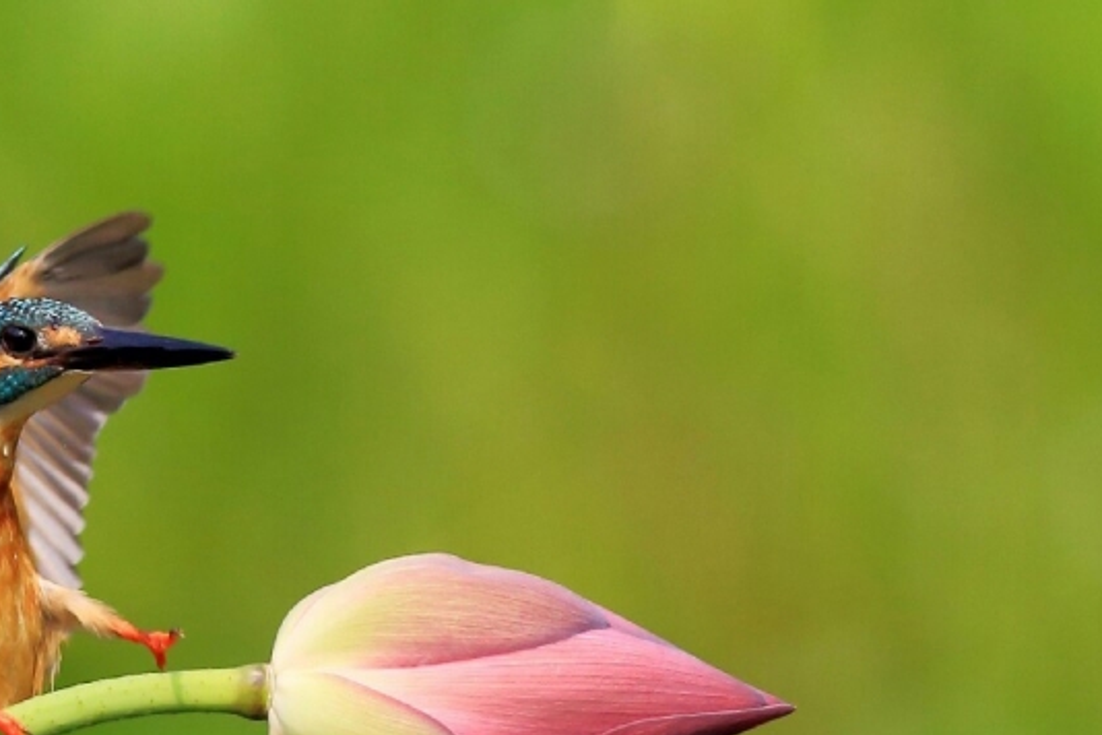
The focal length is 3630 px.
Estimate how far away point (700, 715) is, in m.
0.516
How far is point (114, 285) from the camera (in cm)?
70.3
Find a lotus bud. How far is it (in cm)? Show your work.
Location: (481, 700)
Edges: (271, 696), (787, 709)
Apparent size = sqrt((787 - 271)^2 + (709 - 696)^2) = 516 px
True size ≈ 7.5 cm
Distance = focal length * true size / apparent size = 3630 * 7.5 / 516 = 52.8 cm
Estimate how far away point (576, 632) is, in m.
0.533
